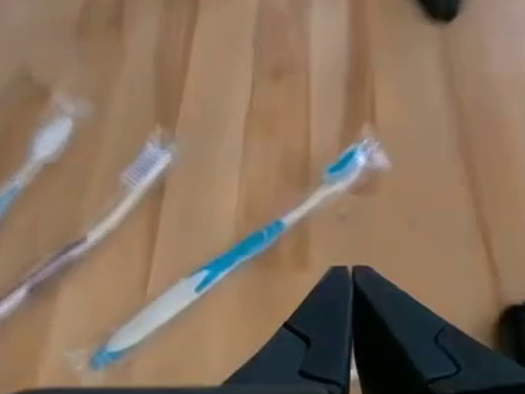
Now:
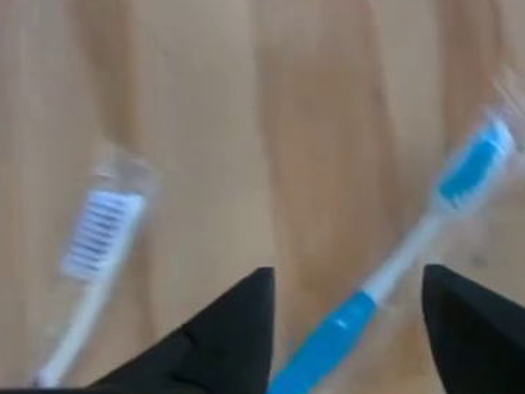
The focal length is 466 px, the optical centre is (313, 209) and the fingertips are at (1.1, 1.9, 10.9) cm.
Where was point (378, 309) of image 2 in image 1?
[285, 229]
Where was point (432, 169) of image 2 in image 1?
[327, 162]
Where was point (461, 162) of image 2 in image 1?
[342, 157]
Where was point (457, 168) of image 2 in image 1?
[339, 159]
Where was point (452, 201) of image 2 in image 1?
[334, 175]
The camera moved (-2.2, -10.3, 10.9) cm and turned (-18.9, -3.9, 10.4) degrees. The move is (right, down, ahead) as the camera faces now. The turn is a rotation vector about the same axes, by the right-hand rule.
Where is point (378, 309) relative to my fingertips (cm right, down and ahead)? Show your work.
Same point in image 1: (285, 229)
Lens distortion: small
With the camera's turn undone = (285, 229) rotated by (18.9, 3.9, -10.4) degrees = (306, 74)
Parallax in y = 74 - 309 = -235 px
Pixels from centre = 74 - 209 = -135 px
Depth = (focal length * move down - pixels from centre * move ahead) / parallax = (466 * (-10.3) - (-135) * 10.9) / (-235) = (-4799.8 - (-1471.5)) / (-235) = -3328.3 / (-235) = 14.2 cm
Right of the camera = (x - centre x) * depth / focal length = (378 - 313) * 14.2 / 466 = 2.0 cm
Down from the camera = (y - centre y) * depth / focal length = (309 - 209) * 14.2 / 466 = 3.0 cm
Offset = (right, down, depth) - fingertips = (2.0, 3.0, 14.2) - (1.1, 1.9, 10.9) = (0.9, 1.1, 3.3) cm
Would closing now pinch that exact spot? no
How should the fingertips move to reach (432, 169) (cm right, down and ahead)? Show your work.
Same point in image 1: (327, 162)
Lens distortion: small
With the camera's turn undone = (327, 162) rotated by (18.9, 3.9, -10.4) degrees = (337, -10)
Parallax in y = -10 - 169 = -179 px
Pixels from centre = -10 - 209 = -219 px
Depth = (focal length * move down - pixels from centre * move ahead) / parallax = (466 * (-10.3) - (-219) * 10.9) / (-179) = (-4799.8 - (-2387.1)) / (-179) = -2412.7 / (-179) = 13.5 cm
Right of the camera = (x - centre x) * depth / focal length = (432 - 313) * 13.5 / 466 = 3.4 cm
Down from the camera = (y - centre y) * depth / focal length = (169 - 209) * 13.5 / 466 = -1.2 cm
Offset = (right, down, depth) - fingertips = (3.4, -1.2, 13.5) - (1.1, 1.9, 10.9) = (2.3, -3.1, 2.6) cm
Would closing now pinch that exact spot? no
